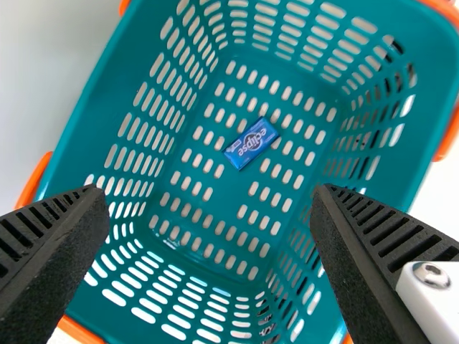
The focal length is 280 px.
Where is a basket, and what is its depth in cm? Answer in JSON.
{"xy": [208, 258], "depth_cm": 40.7}
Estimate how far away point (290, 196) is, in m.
0.407
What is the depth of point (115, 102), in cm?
24.8
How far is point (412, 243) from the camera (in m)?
0.077
